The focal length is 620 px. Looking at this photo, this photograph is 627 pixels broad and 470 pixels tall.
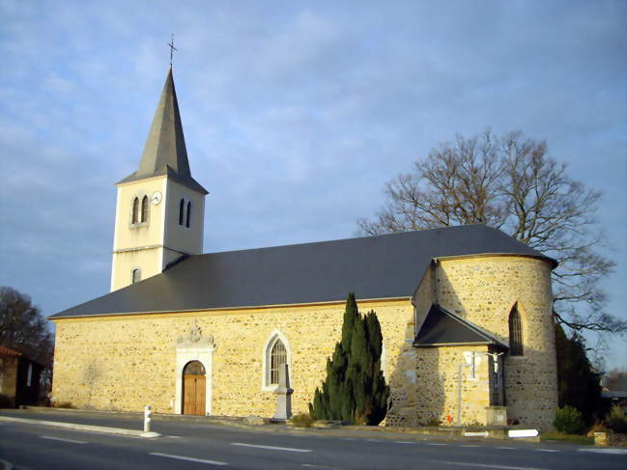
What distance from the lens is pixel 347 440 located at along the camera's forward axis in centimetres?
1367

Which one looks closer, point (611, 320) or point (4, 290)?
point (611, 320)

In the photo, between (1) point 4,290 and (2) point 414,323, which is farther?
(1) point 4,290

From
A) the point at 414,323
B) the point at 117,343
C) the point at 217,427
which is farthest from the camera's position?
the point at 117,343

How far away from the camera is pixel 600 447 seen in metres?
13.8

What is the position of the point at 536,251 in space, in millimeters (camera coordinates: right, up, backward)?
(8398, -619, -23241)

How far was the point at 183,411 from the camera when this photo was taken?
25167 mm

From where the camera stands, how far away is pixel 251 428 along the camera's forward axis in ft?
56.6

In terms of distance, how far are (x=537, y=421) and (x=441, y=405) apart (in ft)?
12.2

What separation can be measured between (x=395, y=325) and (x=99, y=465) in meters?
13.9

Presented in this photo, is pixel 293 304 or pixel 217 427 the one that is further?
pixel 293 304

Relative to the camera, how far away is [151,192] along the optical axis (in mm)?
32556

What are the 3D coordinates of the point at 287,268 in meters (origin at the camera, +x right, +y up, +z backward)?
(-1.12, -1.46, -26.64)

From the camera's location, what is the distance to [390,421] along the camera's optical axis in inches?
821

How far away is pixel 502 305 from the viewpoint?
22380 millimetres

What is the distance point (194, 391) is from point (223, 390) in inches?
58.2

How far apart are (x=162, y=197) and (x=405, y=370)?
55.1 feet

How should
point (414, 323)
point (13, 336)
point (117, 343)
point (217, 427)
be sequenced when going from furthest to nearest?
point (13, 336) → point (117, 343) → point (414, 323) → point (217, 427)

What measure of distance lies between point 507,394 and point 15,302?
44917 millimetres

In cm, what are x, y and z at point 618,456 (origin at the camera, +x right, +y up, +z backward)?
(543, -395, -1098)

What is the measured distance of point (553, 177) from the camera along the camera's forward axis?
30228mm

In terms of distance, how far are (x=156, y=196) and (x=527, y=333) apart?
19.6m

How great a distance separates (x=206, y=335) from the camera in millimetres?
25246
